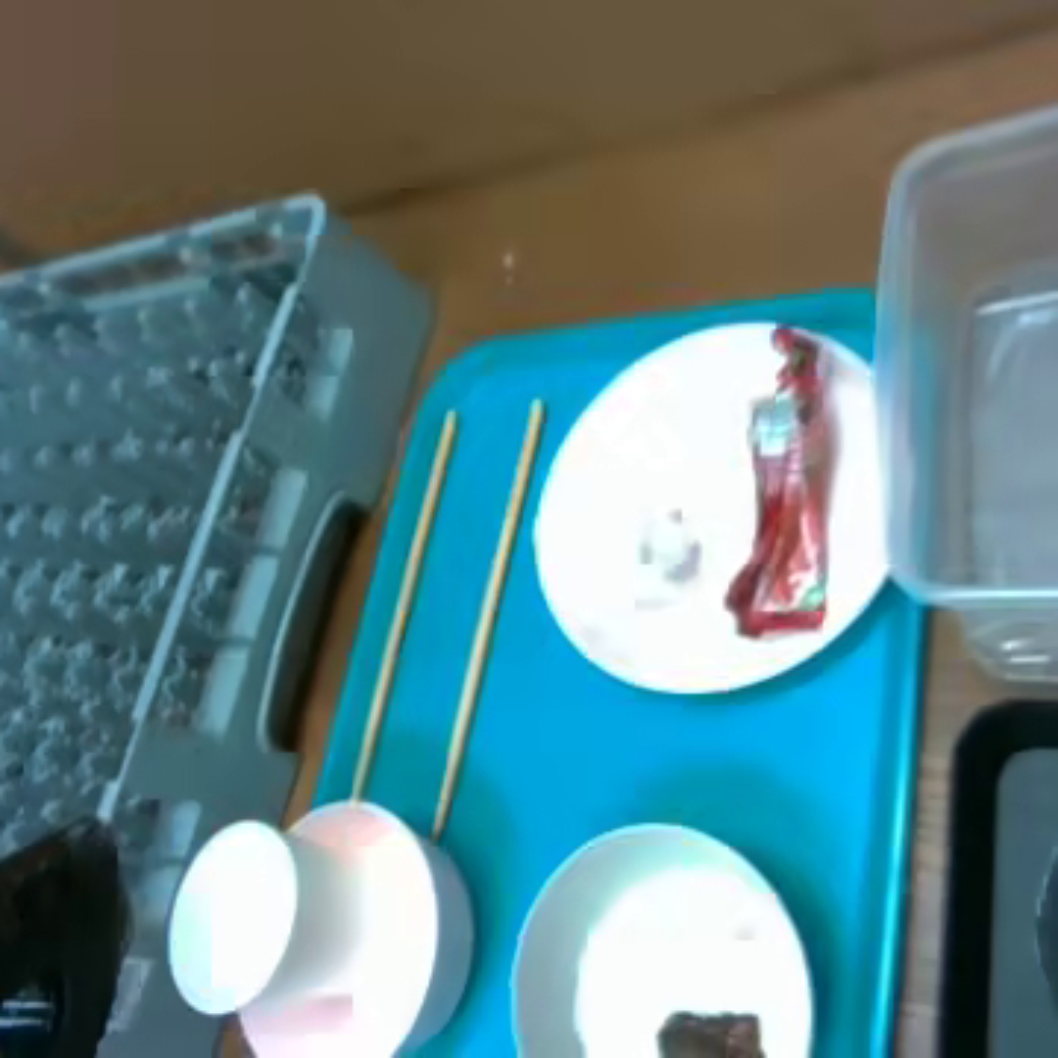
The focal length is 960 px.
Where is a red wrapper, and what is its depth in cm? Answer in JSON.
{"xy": [780, 586], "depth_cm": 41.6}
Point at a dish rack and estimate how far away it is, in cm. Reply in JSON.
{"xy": [42, 645], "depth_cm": 67.7}
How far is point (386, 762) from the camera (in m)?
0.509
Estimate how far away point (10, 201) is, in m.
0.854
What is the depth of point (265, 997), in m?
0.392
